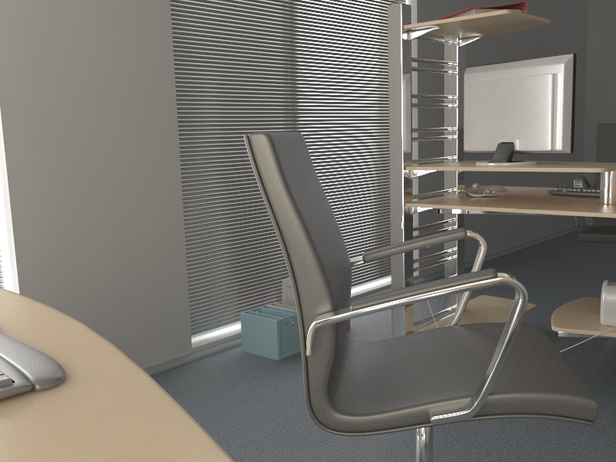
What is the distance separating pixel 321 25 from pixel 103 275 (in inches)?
76.4

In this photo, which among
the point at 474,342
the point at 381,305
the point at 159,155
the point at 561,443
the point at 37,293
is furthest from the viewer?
the point at 159,155

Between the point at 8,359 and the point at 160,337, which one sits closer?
the point at 8,359

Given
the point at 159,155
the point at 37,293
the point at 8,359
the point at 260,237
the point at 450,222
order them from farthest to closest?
the point at 260,237, the point at 450,222, the point at 159,155, the point at 37,293, the point at 8,359

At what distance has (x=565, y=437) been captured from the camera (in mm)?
2280

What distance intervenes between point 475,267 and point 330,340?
60 cm

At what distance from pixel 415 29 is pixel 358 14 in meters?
1.34

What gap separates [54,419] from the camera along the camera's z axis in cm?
76

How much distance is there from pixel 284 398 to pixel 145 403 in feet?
6.44

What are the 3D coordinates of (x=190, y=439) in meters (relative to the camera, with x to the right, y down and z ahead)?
(-0.12, 0.22, 0.70)

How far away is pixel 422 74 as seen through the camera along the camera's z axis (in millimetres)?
4562

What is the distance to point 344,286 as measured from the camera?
4.95 ft

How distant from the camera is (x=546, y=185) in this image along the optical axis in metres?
6.25

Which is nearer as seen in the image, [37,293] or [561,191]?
[37,293]

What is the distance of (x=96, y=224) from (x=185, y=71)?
2.82 ft

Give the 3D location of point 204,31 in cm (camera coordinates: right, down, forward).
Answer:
(-49, -95, 325)

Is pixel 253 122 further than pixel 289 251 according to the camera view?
Yes

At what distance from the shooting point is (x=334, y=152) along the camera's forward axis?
159 inches

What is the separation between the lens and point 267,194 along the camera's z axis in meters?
1.28

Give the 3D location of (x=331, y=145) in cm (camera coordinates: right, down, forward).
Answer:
(14, -50, 402)

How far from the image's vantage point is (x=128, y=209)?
291 centimetres

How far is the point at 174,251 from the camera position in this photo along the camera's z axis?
3111mm

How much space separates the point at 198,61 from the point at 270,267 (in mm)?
1143
